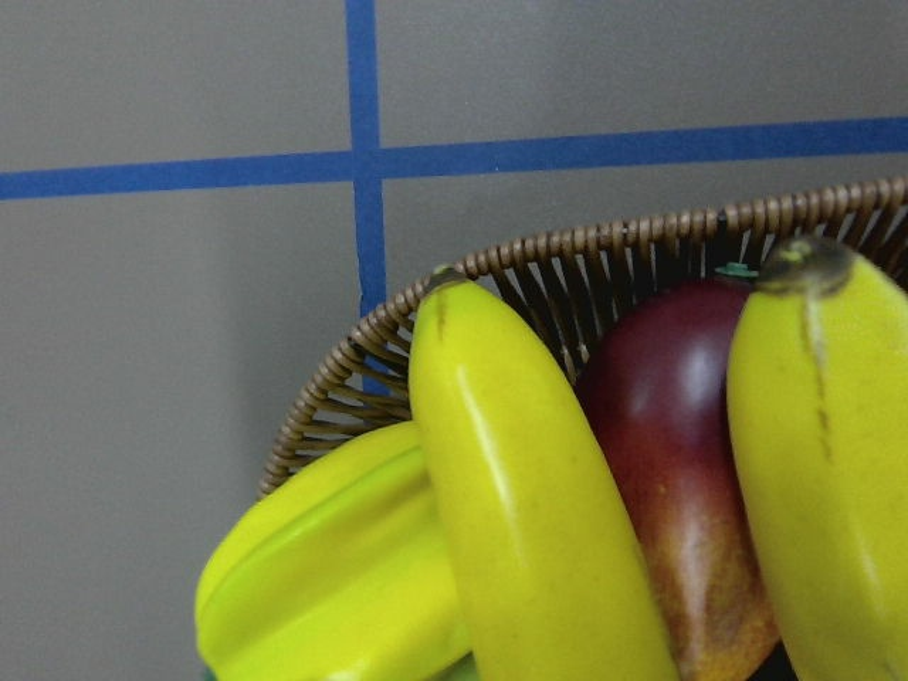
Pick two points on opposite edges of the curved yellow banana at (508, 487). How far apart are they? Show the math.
True size ≈ 3.4 cm
Opposite edges: (438, 505), (605, 463)
Apparent size = √((605 - 438)² + (505 - 463)²) = 172 px
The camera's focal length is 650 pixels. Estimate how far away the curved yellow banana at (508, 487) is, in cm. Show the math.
Distance from the camera = focal length · true size / apparent size = 650 · 3.4 / 172 = 12.8 cm
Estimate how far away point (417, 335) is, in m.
0.15
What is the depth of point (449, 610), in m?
0.13
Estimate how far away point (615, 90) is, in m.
0.20
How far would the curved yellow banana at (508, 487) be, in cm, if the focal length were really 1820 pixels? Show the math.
Distance from the camera = focal length · true size / apparent size = 1820 · 3.4 / 172 = 36.0 cm
